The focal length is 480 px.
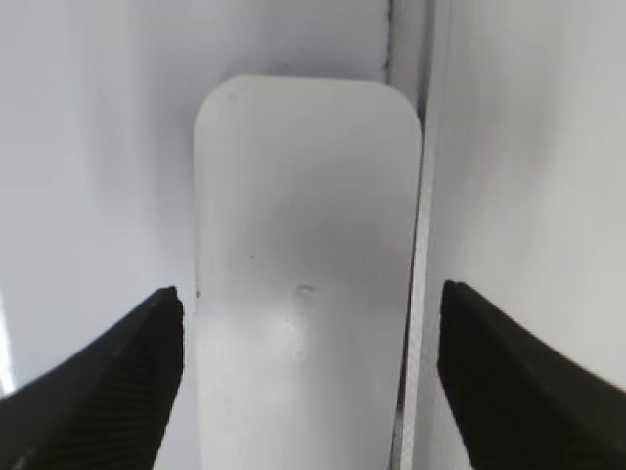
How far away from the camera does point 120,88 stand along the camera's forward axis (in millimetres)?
168

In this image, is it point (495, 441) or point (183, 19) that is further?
point (183, 19)

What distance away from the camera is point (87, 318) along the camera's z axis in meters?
0.184

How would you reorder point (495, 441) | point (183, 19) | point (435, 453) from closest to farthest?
point (495, 441), point (183, 19), point (435, 453)

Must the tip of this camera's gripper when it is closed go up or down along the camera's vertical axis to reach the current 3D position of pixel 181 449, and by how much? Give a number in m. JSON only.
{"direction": "down", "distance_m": 0.069}

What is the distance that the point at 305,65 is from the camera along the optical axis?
0.550ft

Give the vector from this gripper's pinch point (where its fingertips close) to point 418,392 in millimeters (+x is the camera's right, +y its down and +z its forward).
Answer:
(44, 47, 78)

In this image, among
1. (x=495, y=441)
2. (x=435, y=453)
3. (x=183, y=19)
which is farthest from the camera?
(x=435, y=453)

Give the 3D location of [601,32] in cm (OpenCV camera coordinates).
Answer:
(10.2, -6.6, 17.2)

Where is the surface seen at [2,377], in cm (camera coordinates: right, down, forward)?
(-12.1, 6.2, 18.7)

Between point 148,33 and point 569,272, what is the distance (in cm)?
18.0

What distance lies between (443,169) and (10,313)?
0.172 metres

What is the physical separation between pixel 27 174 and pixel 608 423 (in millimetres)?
184

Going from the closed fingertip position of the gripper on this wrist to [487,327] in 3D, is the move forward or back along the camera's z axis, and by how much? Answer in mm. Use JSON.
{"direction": "back", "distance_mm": 26}

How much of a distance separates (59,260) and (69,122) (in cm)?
5.1

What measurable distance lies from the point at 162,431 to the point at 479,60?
0.154 metres

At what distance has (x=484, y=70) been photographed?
6.84 inches

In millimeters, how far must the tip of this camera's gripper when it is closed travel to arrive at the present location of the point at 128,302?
94

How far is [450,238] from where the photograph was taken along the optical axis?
18.7 cm

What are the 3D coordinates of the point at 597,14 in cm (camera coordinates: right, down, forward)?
(10.0, -7.2, 17.1)

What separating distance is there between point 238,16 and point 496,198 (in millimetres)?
115

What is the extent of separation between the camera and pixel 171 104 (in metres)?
0.169

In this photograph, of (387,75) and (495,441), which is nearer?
(495,441)

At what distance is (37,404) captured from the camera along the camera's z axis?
0.232 ft

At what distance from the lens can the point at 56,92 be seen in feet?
0.550

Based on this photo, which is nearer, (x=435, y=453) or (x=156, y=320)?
(x=156, y=320)

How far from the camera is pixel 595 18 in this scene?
171 millimetres
